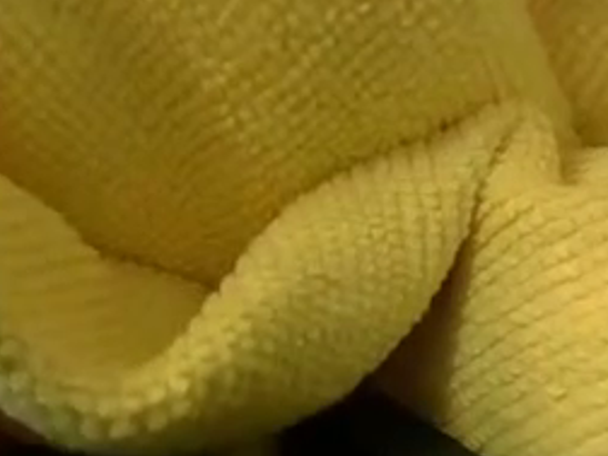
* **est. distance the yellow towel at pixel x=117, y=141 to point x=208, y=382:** 3 centimeters
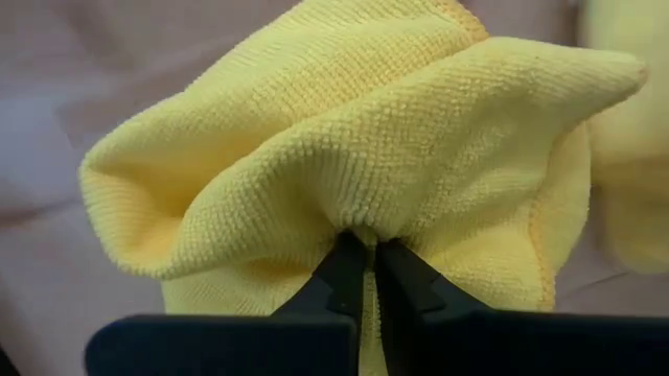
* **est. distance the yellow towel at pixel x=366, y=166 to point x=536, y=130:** 6 centimeters
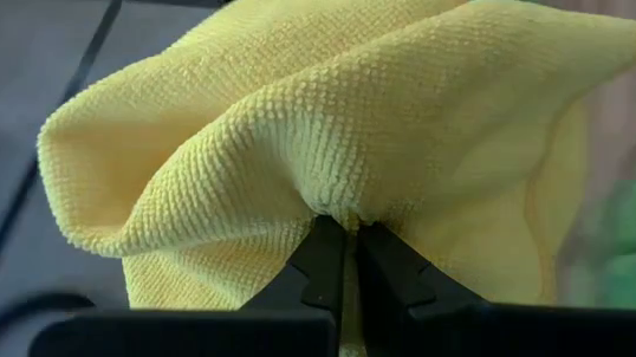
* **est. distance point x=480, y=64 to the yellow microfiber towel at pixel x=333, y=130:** 4 centimeters
